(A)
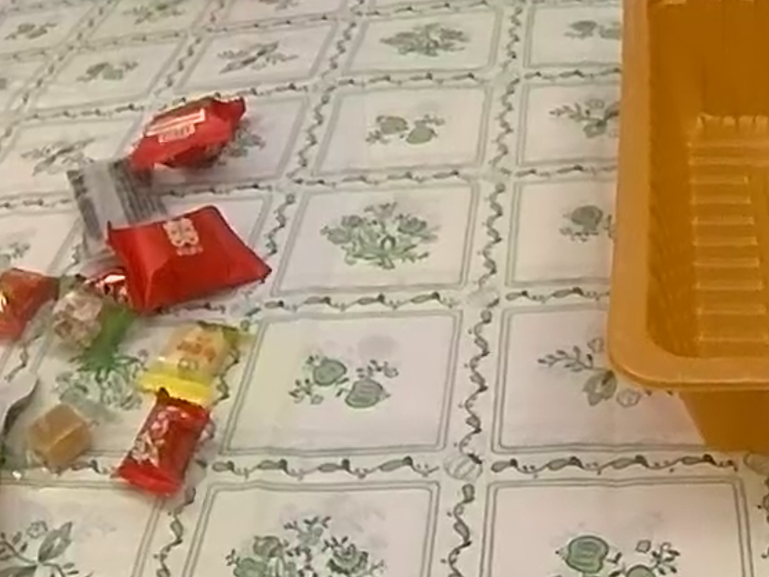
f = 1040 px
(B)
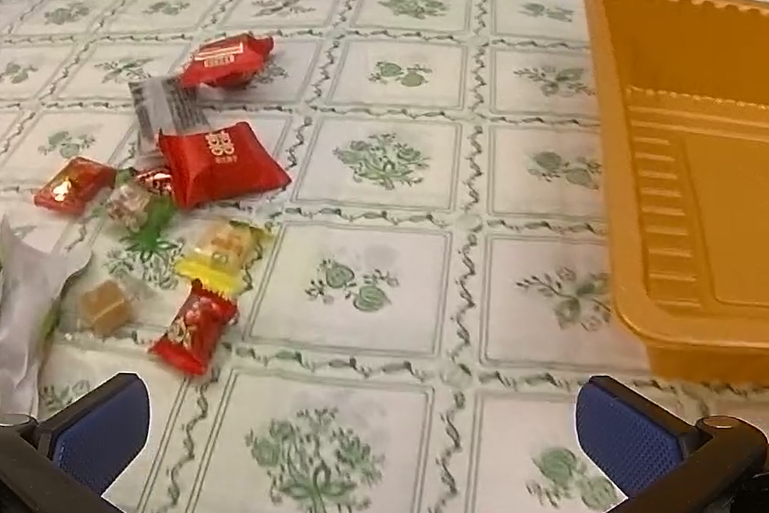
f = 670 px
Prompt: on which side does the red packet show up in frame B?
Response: left

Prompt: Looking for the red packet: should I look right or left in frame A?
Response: left

